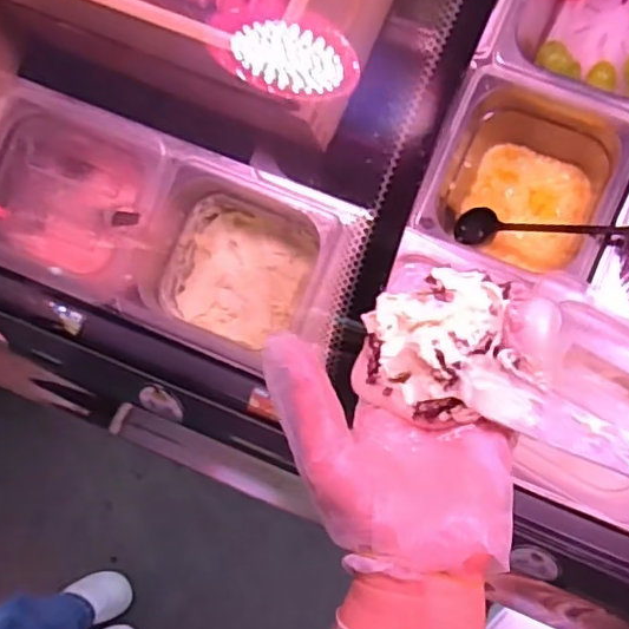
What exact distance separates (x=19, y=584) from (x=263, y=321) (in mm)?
1115

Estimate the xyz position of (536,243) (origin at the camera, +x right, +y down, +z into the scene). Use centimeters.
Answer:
(22.2, -6.7, 65.4)

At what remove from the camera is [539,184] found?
66.4 cm

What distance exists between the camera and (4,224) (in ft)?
2.414

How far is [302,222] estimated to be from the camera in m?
0.650

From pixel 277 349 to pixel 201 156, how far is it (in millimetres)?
390

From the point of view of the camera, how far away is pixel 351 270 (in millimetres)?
479

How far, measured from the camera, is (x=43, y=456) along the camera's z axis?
155.0 cm

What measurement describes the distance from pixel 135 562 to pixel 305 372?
4.336 ft

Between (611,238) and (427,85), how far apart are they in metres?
0.215

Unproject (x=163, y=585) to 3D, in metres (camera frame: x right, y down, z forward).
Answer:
(-0.329, 0.608, 1.464)

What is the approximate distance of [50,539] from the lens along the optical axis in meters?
1.494

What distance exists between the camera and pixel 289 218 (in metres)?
0.661

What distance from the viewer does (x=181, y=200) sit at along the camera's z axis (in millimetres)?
690

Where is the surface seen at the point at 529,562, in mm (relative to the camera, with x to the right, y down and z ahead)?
(172, 199, 489)

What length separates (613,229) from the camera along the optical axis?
1.815ft

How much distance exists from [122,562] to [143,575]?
5.3 centimetres
